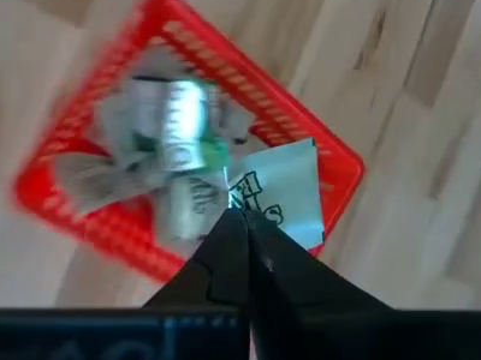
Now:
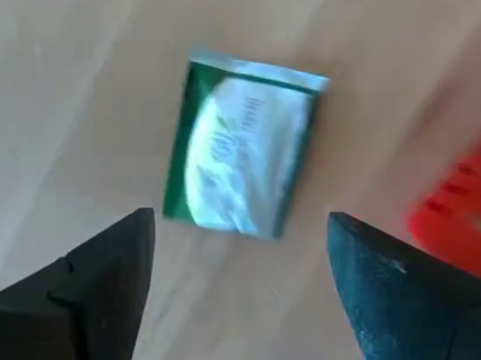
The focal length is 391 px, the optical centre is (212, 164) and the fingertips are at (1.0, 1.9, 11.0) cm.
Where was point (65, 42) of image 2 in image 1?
out of view
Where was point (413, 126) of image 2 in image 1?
[45, 117]
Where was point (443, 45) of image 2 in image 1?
[53, 68]
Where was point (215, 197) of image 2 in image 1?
out of view
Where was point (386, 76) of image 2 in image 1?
[21, 88]
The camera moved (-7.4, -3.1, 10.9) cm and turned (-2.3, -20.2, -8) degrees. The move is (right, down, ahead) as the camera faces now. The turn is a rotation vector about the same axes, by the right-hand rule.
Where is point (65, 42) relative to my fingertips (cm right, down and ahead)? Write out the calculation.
Match in image 1: out of view, so can't triangulate
Depth ≈ 11.7 cm
Right of the camera = (x - centre x) * depth / focal length = (65 - 212) * 11.7 / 391 = -4.4 cm
Down from the camera = (y - centre y) * depth / focal length = (42 - 164) * 11.7 / 391 = -3.7 cm
Offset = (right, down, depth) - fingertips = (-4.4, -3.7, 11.7) - (1.0, 1.9, 11.0) = (-5.4, -5.6, 0.7) cm
Between the fingers? no
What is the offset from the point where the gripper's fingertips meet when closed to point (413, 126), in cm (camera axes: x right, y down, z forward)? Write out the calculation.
Match in image 1: (45, 117)
Lens distortion: small
With the camera's turn undone = (45, 117) rotated by (2.3, 20.2, 8) degrees = (200, 93)
Shift in x = 200 - 413 = -213 px
Pixels from centre = 200 - 212 = -12 px
Depth = (focal length * move right - pixels from centre * move ahead) / shift = (391 * (-7.4) - (-12) * 10.9) / (-213) = (-2893.4 - (-130.8)) / (-213) = -2762.6 / (-213) = 13.0 cm
Right of the camera = (x - centre x) * depth / focal length = (413 - 212) * 13.0 / 391 = 6.7 cm
Down from the camera = (y - centre y) * depth / focal length = (126 - 164) * 13.0 / 391 = -1.3 cm
Offset = (right, down, depth) - fingertips = (6.7, -1.3, 13.0) - (1.0, 1.9, 11.0) = (5.7, -3.2, 2.0) cm
Between the fingers? no
